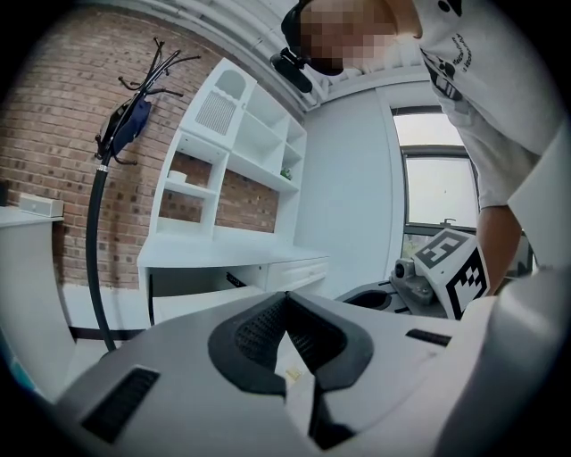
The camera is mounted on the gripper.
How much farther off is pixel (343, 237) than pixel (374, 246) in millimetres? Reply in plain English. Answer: Pixel (343, 237) is farther by 185 millimetres.
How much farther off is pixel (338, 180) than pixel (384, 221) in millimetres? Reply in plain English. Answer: Pixel (338, 180) is farther by 321 millimetres.
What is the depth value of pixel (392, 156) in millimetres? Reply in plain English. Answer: Maybe 1080 millimetres.
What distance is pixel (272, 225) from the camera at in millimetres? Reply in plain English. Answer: I'd say 1385 millimetres.
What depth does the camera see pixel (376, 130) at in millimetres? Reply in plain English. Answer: Maybe 1186 millimetres.
